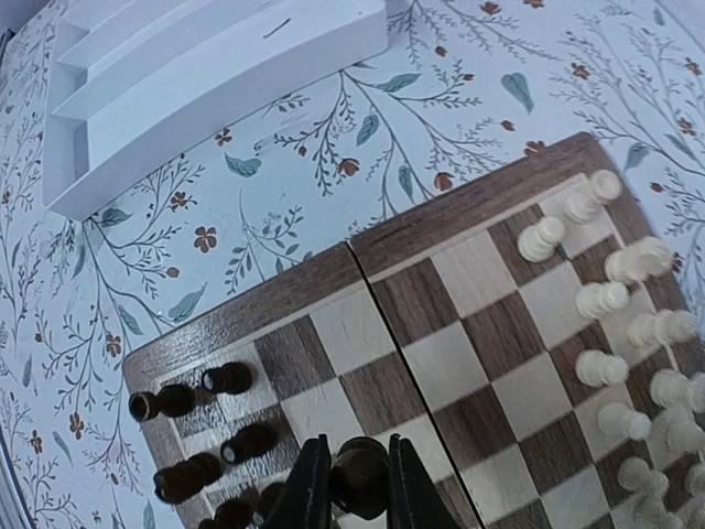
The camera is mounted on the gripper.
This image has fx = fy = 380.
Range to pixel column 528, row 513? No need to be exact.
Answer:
13 centimeters
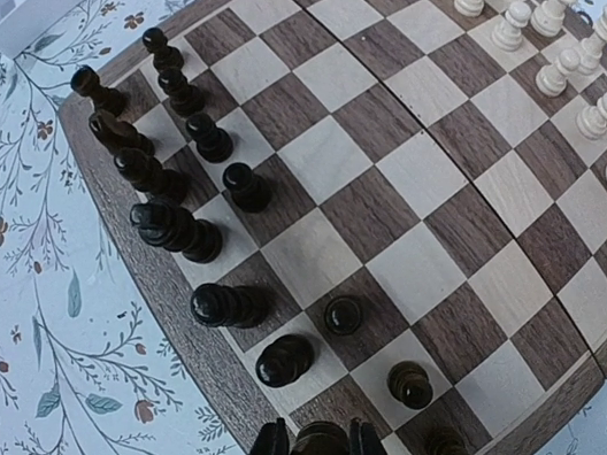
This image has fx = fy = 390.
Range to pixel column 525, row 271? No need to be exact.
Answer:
14 centimeters
